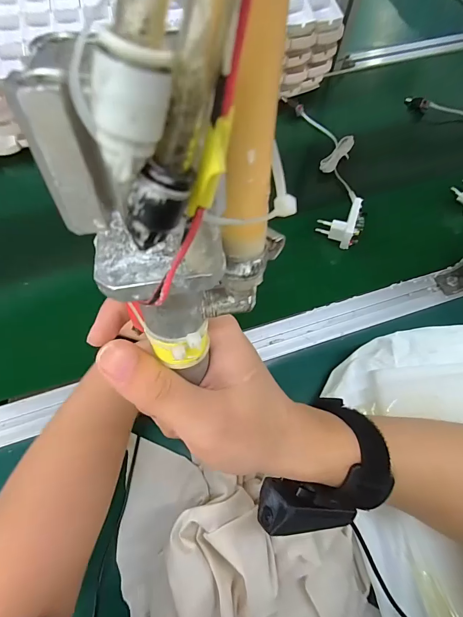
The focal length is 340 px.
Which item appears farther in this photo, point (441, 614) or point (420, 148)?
point (420, 148)

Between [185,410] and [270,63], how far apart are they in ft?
0.409

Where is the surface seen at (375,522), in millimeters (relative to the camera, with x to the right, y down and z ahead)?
(125, 187, 294)

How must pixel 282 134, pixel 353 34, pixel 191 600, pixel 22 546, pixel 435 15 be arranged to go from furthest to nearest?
pixel 353 34, pixel 435 15, pixel 282 134, pixel 191 600, pixel 22 546

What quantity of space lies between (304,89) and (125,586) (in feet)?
2.266

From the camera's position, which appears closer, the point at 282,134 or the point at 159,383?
the point at 159,383

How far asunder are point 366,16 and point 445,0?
0.573ft

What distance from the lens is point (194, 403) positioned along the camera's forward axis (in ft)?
0.486

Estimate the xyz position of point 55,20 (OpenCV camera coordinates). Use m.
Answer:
(-0.243, -0.397, 0.466)

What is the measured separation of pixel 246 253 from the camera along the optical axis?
0.375 feet

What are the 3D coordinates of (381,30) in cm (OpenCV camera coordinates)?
(36.5, -67.9, 82.3)

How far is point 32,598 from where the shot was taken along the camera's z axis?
19.7cm

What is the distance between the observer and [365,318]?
41.2cm

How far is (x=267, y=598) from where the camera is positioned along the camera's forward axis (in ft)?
0.789

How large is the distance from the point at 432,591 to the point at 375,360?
187mm

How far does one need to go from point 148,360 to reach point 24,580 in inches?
6.71

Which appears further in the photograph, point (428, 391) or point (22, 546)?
point (428, 391)

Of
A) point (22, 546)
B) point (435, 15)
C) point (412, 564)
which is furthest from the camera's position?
point (435, 15)

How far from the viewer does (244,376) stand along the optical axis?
16.5cm

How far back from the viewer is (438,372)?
0.326 m

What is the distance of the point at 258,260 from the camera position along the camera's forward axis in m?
0.118

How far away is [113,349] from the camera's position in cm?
13.8

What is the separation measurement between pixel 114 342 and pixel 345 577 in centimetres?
29.1
